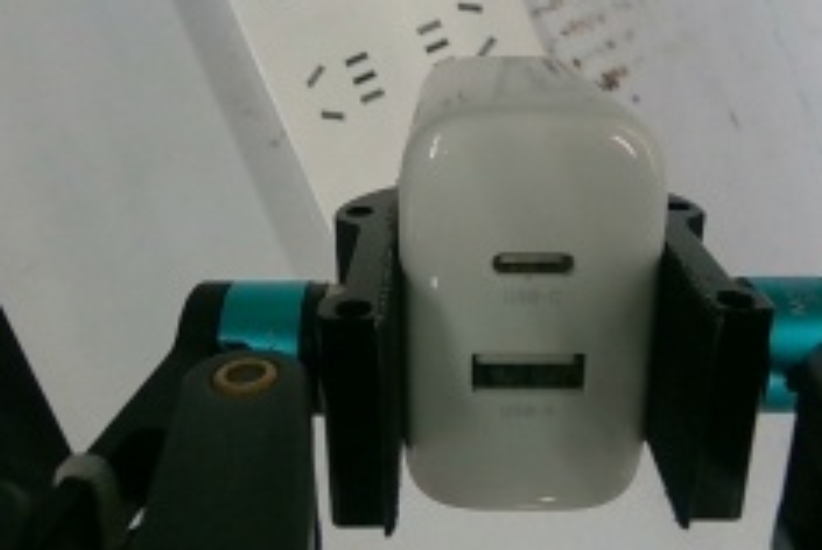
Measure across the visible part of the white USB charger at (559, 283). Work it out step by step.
Physical size ≈ 3.1 cm
Edges: (404, 283), (655, 283)
Size in the image = 655 − 404 = 251 px
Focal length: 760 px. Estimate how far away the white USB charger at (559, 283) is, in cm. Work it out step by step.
Depth = focal length × physical size ÷ size in the image = 760 × 3.1 ÷ 251 = 9.4 cm
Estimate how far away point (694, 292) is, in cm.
8.5
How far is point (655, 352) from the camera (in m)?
0.096
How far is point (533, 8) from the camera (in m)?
0.266
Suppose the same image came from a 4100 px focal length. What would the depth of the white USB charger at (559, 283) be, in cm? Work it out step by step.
Depth = focal length × physical size ÷ size in the image = 4100 × 3.1 ÷ 251 = 50.6 cm
